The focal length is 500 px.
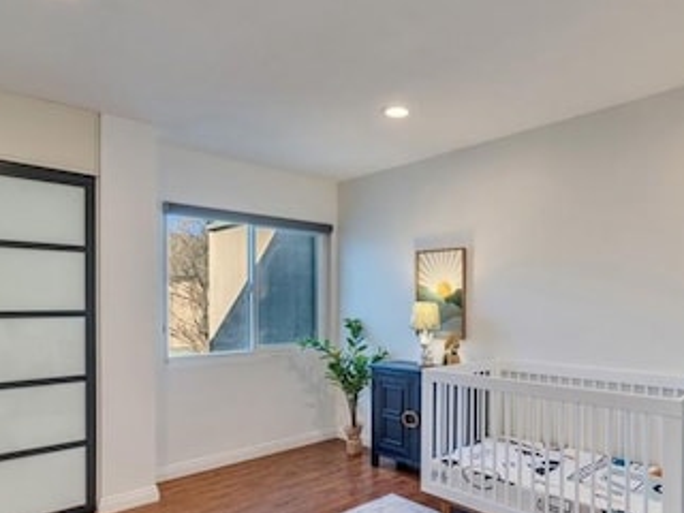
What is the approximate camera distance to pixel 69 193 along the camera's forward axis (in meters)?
3.46

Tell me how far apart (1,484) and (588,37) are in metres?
3.94

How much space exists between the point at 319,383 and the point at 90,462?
2.06m

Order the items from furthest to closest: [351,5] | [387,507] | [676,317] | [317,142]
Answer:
[317,142]
[387,507]
[676,317]
[351,5]

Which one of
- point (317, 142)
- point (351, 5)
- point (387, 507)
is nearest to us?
point (351, 5)

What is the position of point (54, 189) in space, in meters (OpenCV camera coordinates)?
(-1.71, -0.38, 3.41)

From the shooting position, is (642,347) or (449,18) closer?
(449,18)

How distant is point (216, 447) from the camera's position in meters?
4.20

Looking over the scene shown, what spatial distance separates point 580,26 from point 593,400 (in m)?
1.70

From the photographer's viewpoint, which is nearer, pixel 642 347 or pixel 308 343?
pixel 642 347

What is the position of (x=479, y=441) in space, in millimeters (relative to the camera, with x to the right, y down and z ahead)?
(893, 1180, 2998)

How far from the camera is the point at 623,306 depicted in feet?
9.37

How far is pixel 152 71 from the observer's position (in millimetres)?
2861

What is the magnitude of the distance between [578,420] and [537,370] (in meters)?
0.78

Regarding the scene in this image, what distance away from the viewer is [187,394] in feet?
13.5

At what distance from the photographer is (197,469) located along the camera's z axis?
4046 millimetres

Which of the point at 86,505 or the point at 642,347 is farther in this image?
the point at 86,505

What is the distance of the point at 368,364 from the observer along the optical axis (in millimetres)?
4395

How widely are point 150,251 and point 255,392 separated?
5.11ft

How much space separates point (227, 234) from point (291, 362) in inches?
50.6

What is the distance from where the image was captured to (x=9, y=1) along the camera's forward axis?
2.30m

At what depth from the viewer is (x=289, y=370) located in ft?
15.3

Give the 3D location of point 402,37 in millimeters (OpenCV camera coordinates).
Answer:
(302, -971, 2341)
